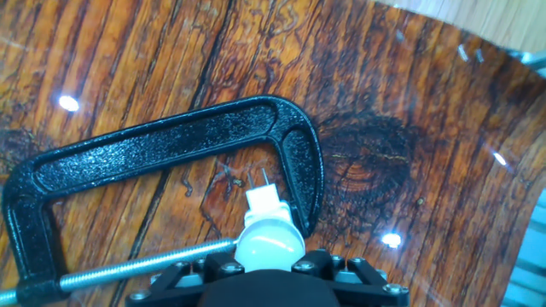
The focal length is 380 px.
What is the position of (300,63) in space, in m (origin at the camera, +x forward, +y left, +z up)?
(0.365, -0.024, 0.082)

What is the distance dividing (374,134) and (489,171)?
11.5cm

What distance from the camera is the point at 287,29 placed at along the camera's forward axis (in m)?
0.36

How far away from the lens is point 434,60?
14.10 inches

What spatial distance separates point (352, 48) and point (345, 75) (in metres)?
0.03

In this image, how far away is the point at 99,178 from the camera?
355mm

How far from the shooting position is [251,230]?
0.888ft

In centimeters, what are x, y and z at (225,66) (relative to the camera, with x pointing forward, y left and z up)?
(36.5, 4.7, 7.9)

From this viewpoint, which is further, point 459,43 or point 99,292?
point 99,292

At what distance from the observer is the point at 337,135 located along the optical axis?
36.8 cm

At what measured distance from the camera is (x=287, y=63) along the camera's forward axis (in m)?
0.36

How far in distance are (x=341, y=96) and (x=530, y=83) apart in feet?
0.51

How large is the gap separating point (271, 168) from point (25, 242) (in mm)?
234

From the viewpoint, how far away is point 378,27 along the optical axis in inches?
14.24

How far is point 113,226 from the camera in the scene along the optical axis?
0.37 metres
